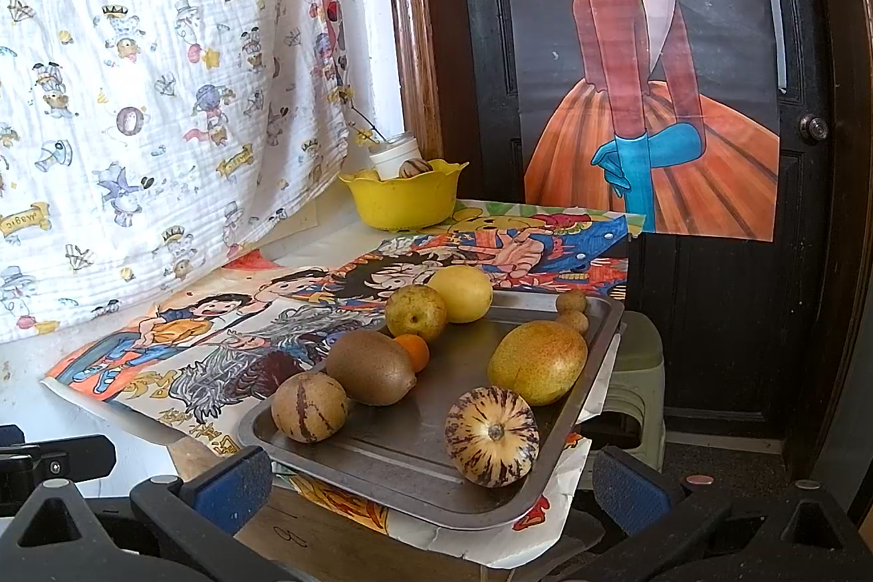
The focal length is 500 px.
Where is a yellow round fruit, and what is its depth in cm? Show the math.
Location: (461, 293)
Endpoints: (448, 266), (480, 318)
Size in pixels = sqrt((480 - 448)**2 + (318 - 266)**2) = 61 px
Physical size ~ 5.5 cm
Depth = focal length * physical size / size in pixels = 500 * 5.5 / 61 = 45.1 cm
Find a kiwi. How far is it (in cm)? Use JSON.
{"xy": [370, 366], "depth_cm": 33.3}
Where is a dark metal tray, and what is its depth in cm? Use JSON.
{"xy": [400, 451], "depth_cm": 29.9}
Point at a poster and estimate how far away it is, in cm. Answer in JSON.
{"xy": [653, 72], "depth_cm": 88.2}
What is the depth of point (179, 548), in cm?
6.4
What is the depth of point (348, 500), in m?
0.253
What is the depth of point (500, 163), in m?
1.110
